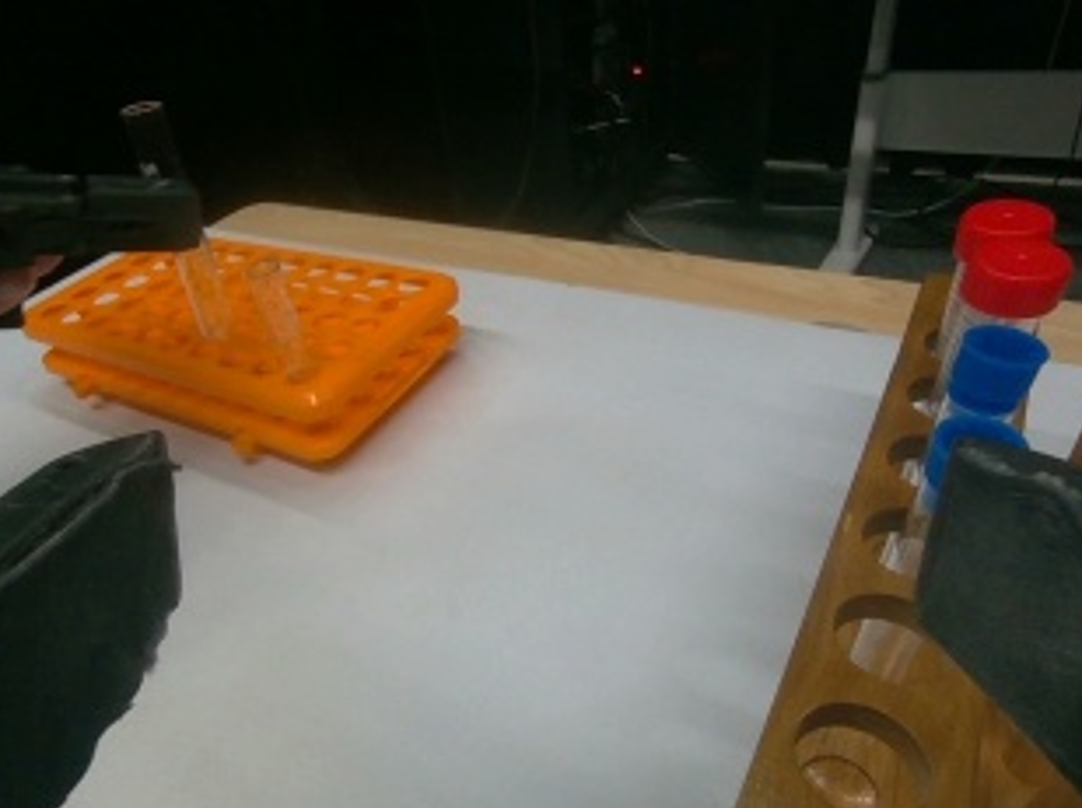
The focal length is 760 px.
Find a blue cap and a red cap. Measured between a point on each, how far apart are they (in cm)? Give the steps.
Blue cap: pixel (1003, 355), depth ≈ 16.3 cm
Red cap: pixel (1017, 271), depth ≈ 17.7 cm
Offset in the image plane ≈ 2.5 cm
Depth offset = 17.7 - 16.3 = 1.4 cm
Total distance = sqrt(offset in the image plane^2 + depth offset^2) = sqrt(2.5^2 + 1.4^2) = 2.9 cm
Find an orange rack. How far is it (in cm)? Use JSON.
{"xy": [131, 355], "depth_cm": 39.3}
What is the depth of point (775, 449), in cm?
33.1
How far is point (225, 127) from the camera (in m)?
1.473
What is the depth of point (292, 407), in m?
0.337
